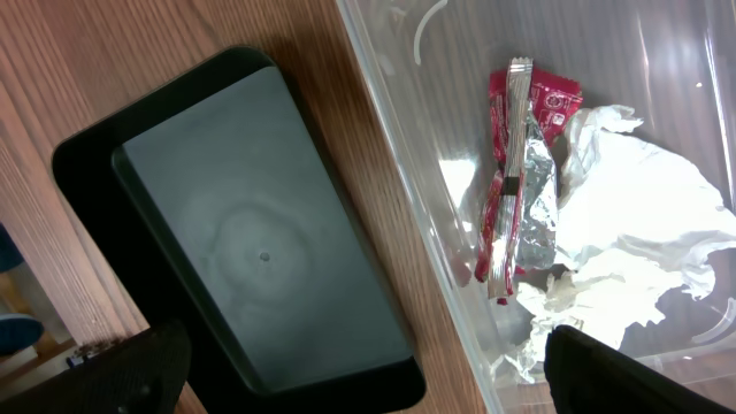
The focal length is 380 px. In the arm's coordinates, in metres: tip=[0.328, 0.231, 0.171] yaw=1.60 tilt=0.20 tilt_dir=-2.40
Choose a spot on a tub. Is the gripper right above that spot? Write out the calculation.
Tub: at (437, 197)
Going straight down, the gripper lands at: (400, 180)
Offset right in the image ≈ 0.027 m
Offset up in the image ≈ -0.011 m
Image right, in the arm's axes = (cos(yaw), sin(yaw)) = (cos(1.60), sin(1.60)) = (-0.029, 1.000)
Image up, in the arm's axes = (-sin(yaw), cos(yaw)) = (-1.000, -0.029)
Move = offset right × image right + offset up × image up = 0.027 × (-0.029, 1.000) + (-0.011) × (-1.000, -0.029) = (0.010, 0.027) m
New position = tip + move = (0.328, 0.231) + (0.010, 0.027) = (0.338, 0.258) m
Distance to move = √(0.010² + 0.027²) = 0.029 m
Lined up (within 0.02 m)? 0.029 ≥ 0.02, so no
